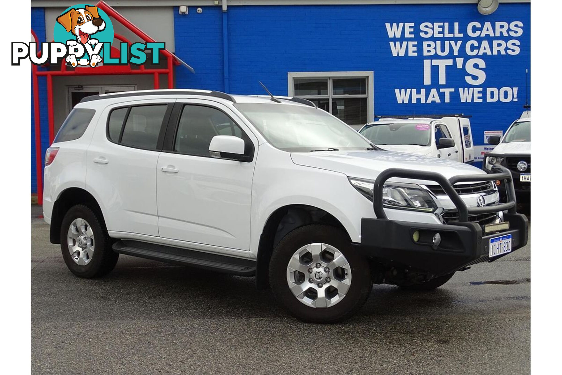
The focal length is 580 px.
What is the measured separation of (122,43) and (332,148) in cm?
1037

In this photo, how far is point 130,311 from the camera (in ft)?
16.6

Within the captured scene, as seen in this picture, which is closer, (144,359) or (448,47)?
(144,359)

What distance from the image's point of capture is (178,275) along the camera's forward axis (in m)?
6.56

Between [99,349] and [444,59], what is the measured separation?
532 inches

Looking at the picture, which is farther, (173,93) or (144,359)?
(173,93)

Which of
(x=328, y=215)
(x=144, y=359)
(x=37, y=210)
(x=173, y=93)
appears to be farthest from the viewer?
(x=37, y=210)

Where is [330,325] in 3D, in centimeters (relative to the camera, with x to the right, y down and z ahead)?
(39, 107, 452)

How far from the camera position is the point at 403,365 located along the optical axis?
3.70 metres

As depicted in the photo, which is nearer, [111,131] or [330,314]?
[330,314]

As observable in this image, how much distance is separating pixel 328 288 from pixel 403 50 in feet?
39.8

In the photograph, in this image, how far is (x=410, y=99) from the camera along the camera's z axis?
1551 cm

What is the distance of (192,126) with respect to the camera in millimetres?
5496

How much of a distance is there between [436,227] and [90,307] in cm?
310

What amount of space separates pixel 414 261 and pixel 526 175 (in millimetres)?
7146

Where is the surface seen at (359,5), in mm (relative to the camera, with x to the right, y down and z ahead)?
(2074, -4794, 15289)

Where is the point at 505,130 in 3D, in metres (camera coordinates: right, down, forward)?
(6.06, -1.53, 15.67)

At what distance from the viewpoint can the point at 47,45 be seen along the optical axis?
14594mm

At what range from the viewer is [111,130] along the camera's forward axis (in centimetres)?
614

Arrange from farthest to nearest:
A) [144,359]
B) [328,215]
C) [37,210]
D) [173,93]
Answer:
[37,210], [173,93], [328,215], [144,359]

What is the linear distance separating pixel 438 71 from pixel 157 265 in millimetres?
10851

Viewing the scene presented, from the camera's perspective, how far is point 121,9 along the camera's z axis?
49.2 ft

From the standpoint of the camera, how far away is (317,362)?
377 centimetres
